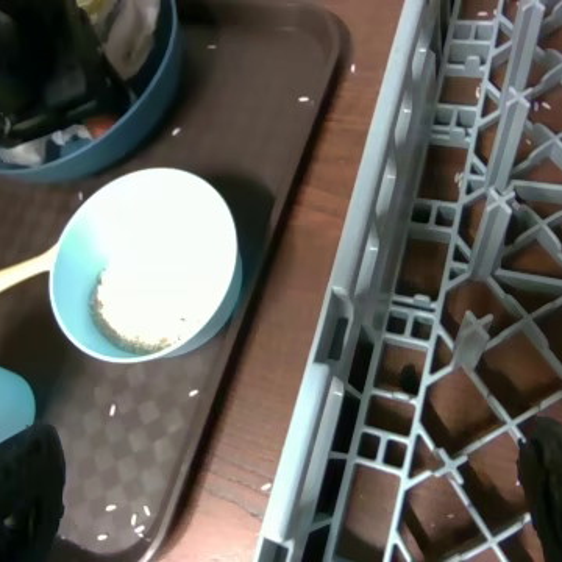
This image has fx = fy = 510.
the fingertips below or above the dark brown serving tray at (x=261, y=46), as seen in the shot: Below.
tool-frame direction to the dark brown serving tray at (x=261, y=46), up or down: Up.
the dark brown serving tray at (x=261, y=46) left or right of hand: Left.
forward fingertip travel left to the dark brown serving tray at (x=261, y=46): 35 cm.
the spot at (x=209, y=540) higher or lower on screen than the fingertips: Lower.
